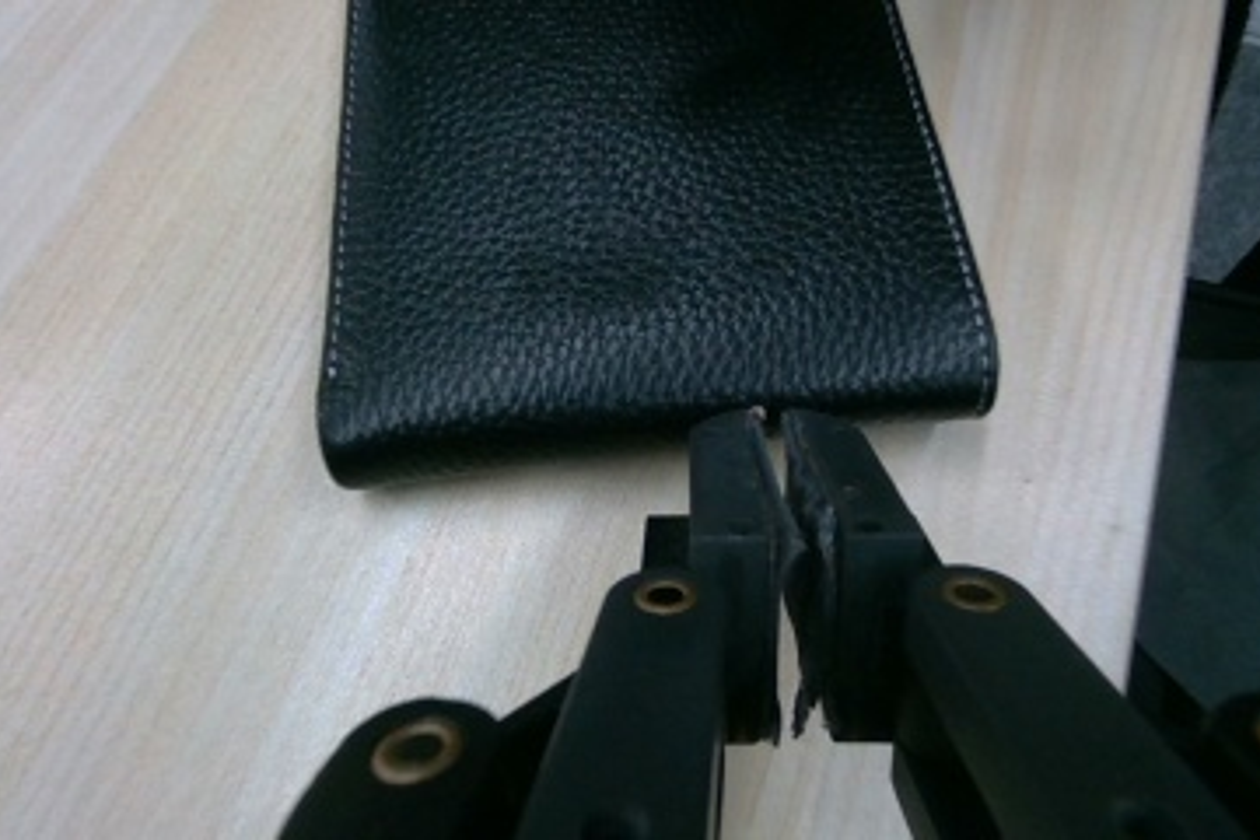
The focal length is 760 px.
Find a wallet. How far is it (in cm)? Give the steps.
Pixel: (652, 239)
Endpoints: (334, 243), (967, 243)
Span in the image = 967 - 334 = 633 px
True span: about 9.5 cm
Depth = focal length * true span / span in the image = 760 * 9.5 / 633 = 11.4 cm
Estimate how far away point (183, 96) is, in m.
0.148
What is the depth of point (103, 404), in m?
0.127
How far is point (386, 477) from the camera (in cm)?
11.0
